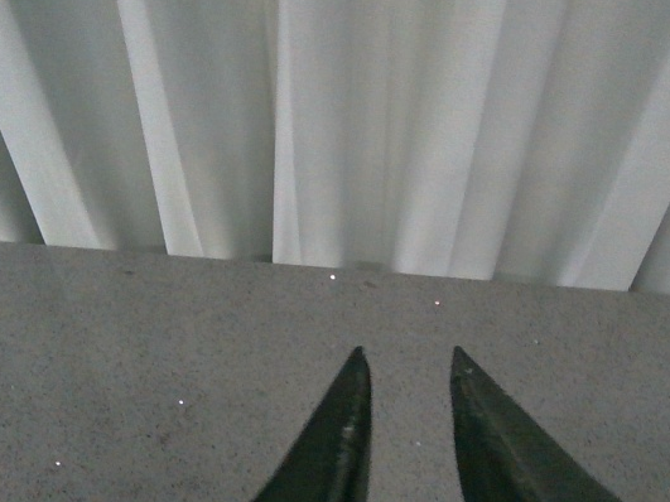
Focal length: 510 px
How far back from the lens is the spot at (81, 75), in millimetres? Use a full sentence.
The spot at (81, 75) appears at a camera distance of 521 mm.
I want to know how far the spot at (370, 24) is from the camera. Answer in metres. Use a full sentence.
From the lens, the spot at (370, 24) is about 0.463 m away.
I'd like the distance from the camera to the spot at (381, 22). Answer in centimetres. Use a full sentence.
From the viewpoint of this photo, the spot at (381, 22) is 46.5 cm away.
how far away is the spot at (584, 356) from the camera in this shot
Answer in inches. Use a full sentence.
The spot at (584, 356) appears at a camera distance of 19.8 in.
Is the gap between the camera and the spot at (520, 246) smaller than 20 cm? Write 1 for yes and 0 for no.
0
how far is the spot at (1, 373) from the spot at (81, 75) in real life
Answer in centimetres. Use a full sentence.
The spot at (81, 75) and the spot at (1, 373) are 30.1 cm apart.
